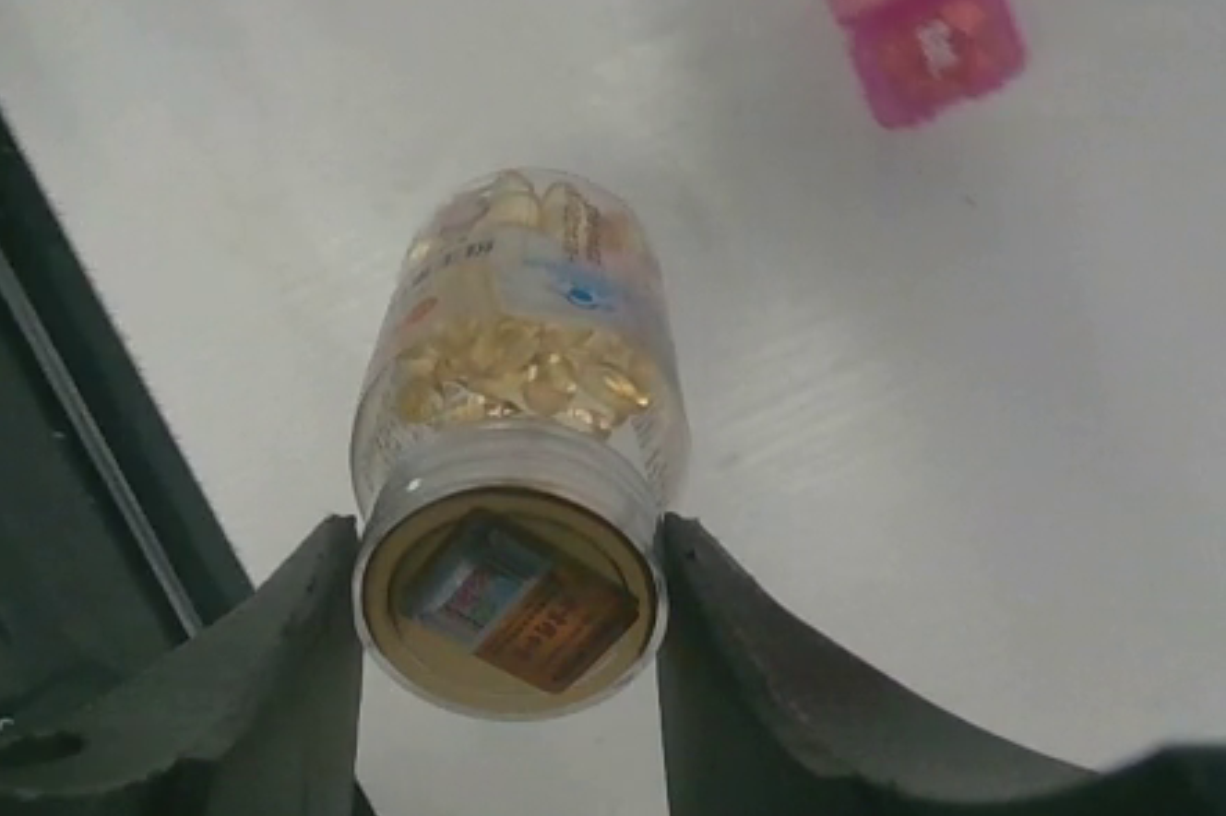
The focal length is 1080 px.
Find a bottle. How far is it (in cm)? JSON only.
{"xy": [518, 438], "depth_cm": 13.3}
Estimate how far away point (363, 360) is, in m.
0.346
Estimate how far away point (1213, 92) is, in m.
0.287
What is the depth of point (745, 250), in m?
0.318
